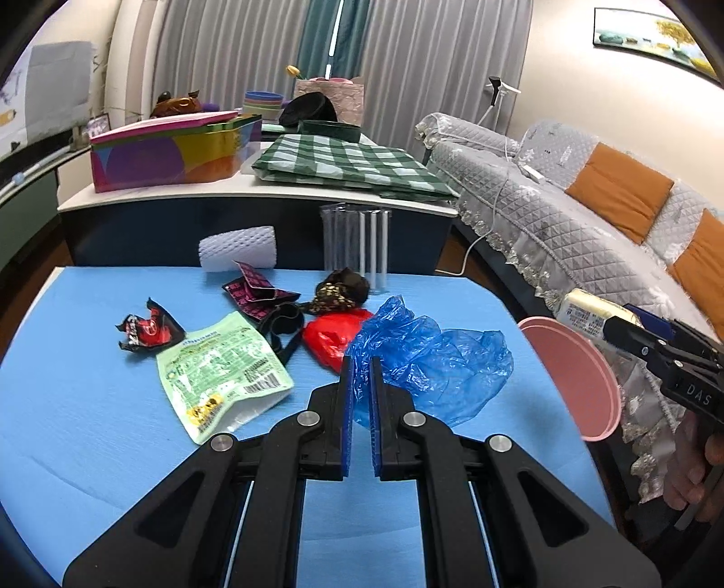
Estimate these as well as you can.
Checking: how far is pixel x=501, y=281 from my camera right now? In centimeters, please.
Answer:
103.8 centimeters.
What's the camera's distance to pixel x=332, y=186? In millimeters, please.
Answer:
322 millimeters.
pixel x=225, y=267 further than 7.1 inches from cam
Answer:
Yes.
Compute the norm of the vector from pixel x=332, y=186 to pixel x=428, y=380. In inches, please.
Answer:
10.8 inches.
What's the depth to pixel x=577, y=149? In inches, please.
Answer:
42.5 inches.
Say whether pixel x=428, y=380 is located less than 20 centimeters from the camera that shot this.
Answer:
Yes.
